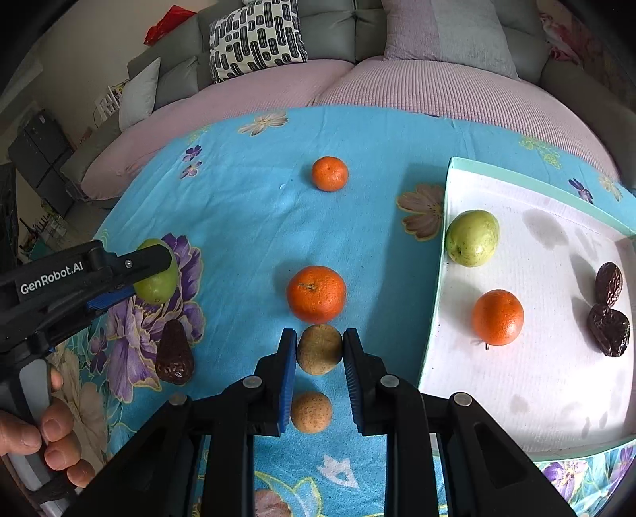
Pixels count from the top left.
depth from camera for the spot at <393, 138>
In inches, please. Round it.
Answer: 10
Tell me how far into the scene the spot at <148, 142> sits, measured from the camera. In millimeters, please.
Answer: 590
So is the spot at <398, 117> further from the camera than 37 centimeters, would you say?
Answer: No
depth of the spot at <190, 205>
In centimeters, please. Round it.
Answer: 27
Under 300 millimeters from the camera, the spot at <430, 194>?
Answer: Yes
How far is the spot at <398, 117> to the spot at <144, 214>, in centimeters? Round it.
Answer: 39
